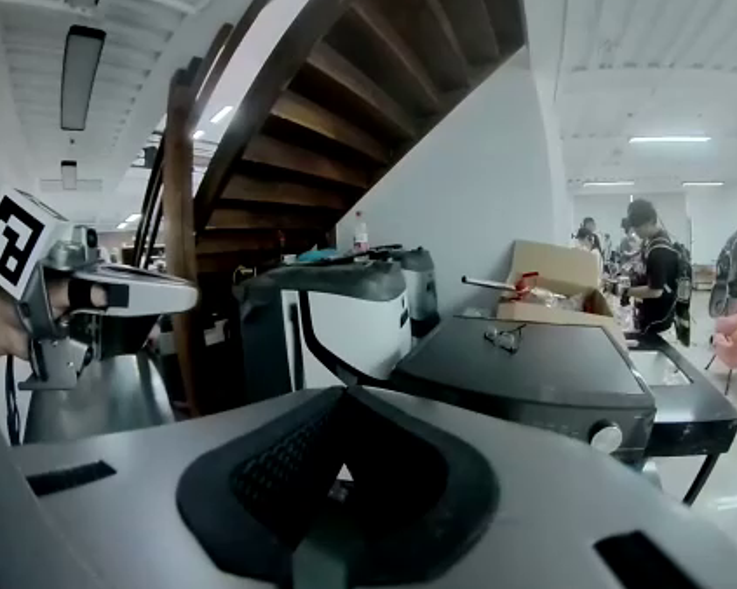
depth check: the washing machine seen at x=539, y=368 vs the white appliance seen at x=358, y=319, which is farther The white appliance
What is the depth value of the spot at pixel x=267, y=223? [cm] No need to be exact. 176 cm
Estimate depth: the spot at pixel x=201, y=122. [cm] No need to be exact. 125 cm
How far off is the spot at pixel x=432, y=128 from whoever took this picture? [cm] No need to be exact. 173 cm
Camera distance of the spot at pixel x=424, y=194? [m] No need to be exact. 1.94 m
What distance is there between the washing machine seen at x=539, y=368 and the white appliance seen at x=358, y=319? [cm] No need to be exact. 56 cm
